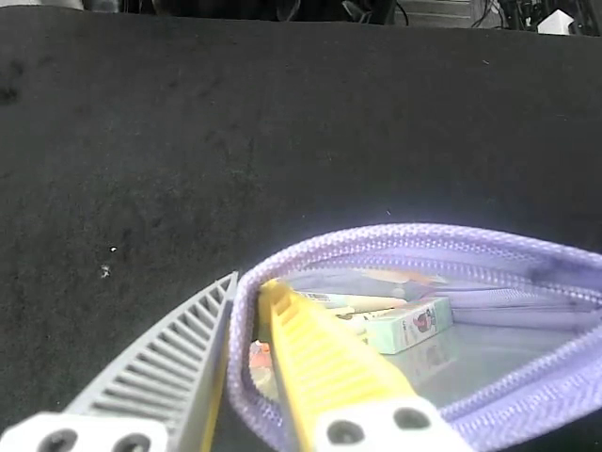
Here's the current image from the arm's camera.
The camera is separated from pixel 150,255 by 29.4 cm.
The distance between the lens and pixel 478,138 is 31.2 cm.
As far as I can tell, pixel 36,243 is 30.1 cm from the camera.
